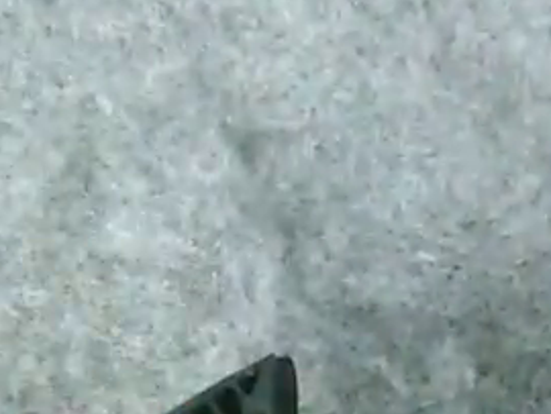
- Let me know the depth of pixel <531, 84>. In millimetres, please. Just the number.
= 135
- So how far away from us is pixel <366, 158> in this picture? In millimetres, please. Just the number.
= 137
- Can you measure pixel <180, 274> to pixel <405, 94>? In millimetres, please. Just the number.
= 43
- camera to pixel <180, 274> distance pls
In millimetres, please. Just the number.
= 139
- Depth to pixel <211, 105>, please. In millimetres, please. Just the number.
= 141
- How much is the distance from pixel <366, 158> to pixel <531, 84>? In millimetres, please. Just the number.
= 27
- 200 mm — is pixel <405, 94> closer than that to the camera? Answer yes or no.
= Yes
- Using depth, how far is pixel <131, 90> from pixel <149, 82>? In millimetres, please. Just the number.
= 3
